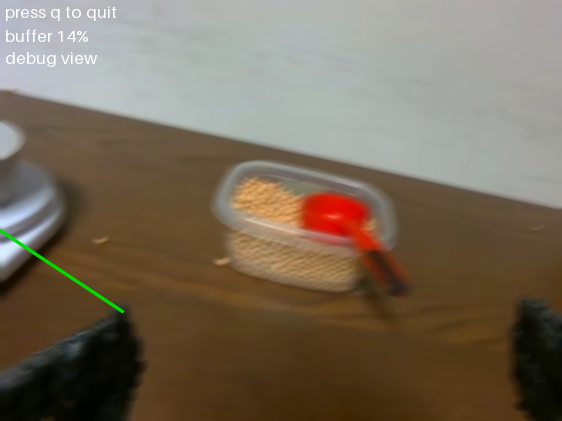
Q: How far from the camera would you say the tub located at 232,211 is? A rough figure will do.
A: 310 millimetres
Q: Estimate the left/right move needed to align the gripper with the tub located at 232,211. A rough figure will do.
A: 71 millimetres to the left
